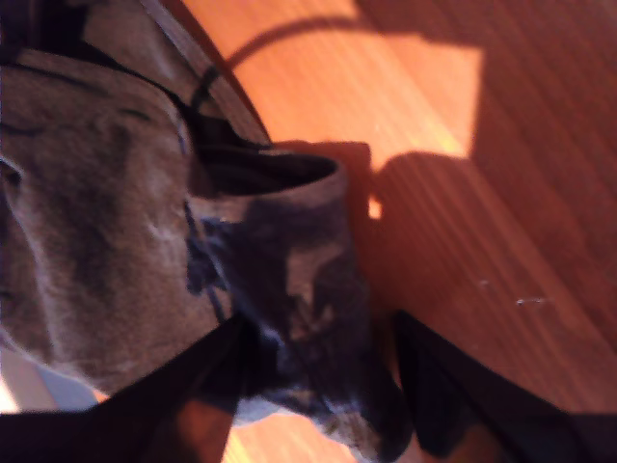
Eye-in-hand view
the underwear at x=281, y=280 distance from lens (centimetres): 10
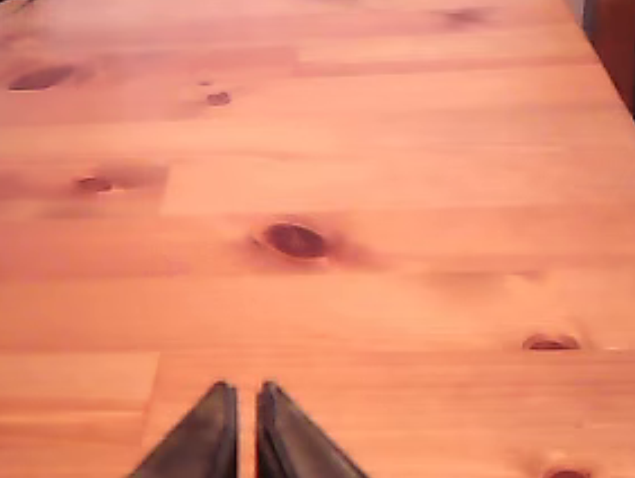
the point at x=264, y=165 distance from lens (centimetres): 48
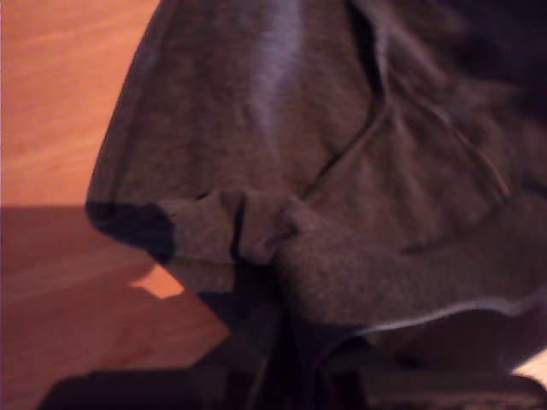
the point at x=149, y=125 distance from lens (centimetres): 17
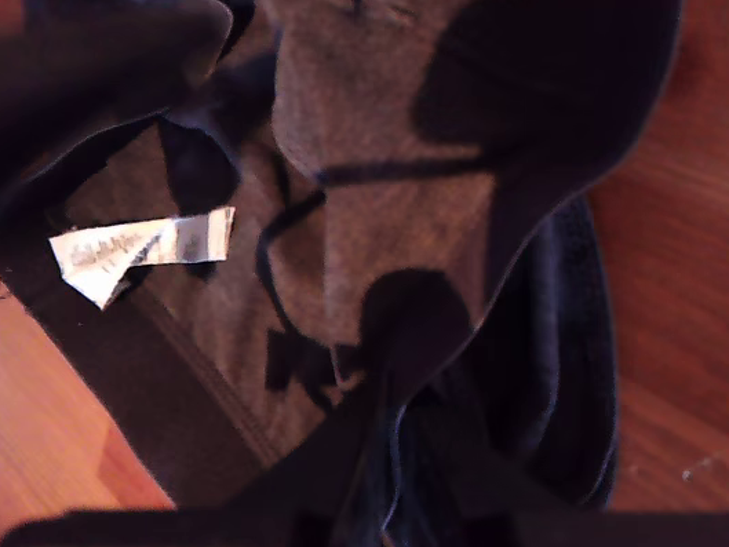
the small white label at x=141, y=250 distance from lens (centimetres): 21
